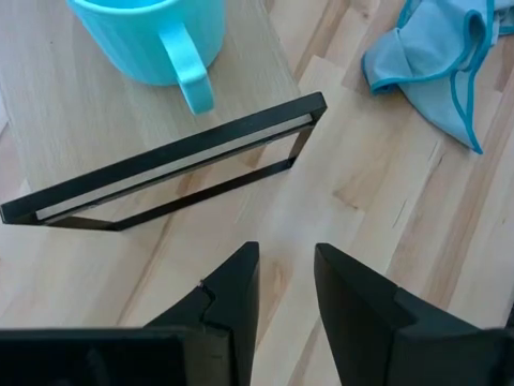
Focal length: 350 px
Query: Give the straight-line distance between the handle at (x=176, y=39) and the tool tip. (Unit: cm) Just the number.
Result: 11.9
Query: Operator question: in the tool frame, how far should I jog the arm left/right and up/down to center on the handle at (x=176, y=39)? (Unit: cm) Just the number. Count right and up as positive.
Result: (-4.9, 7.0)
